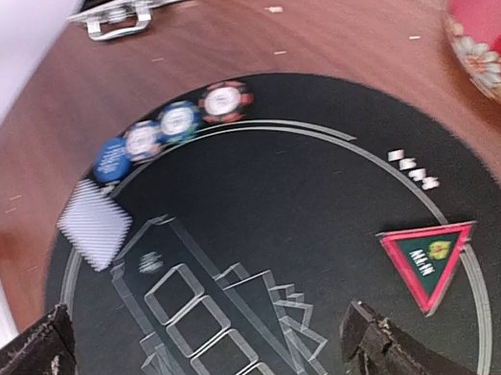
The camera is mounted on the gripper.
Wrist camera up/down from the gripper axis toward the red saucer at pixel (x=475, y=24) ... up
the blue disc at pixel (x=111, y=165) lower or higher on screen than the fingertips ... higher
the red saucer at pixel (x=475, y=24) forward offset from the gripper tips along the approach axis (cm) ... 15.4
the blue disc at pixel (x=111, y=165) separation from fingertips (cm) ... 26.8
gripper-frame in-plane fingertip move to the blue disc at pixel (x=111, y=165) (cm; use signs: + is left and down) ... (10.2, 5.7)
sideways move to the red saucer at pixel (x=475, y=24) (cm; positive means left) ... -22.1
